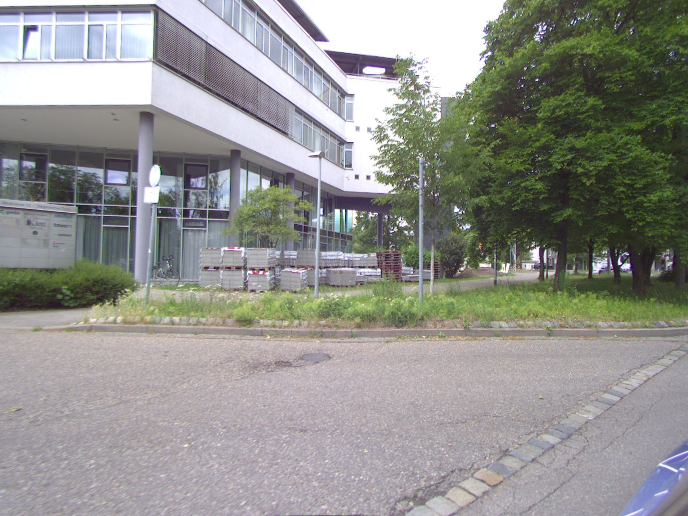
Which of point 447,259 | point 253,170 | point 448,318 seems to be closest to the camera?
point 448,318

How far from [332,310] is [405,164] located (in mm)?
4958

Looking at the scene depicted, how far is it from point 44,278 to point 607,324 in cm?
1225

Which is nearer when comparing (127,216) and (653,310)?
(653,310)

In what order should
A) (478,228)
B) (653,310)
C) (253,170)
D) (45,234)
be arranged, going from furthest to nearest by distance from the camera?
(253,170) > (478,228) > (45,234) > (653,310)

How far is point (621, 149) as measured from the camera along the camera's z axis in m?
10.9

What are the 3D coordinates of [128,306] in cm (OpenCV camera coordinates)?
(-408, 89, 796)

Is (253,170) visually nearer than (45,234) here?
No

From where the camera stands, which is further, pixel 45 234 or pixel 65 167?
pixel 65 167

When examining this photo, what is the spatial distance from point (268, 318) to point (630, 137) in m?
10.2

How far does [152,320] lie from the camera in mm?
7411

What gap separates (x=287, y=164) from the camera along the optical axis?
24019mm

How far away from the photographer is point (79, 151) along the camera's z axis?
2185cm

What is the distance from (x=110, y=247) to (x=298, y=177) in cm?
1177

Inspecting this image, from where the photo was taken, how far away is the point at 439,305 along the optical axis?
8.21m

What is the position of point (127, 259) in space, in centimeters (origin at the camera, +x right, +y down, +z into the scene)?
(-1074, 7, 2080)

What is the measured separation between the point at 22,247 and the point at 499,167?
12.7 meters

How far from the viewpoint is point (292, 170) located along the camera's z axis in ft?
83.5

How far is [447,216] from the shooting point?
12019mm

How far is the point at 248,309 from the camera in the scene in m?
7.40

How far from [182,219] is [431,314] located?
17.0m

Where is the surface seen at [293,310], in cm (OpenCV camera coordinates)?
(-91, 90, 765)

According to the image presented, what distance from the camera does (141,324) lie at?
728 cm
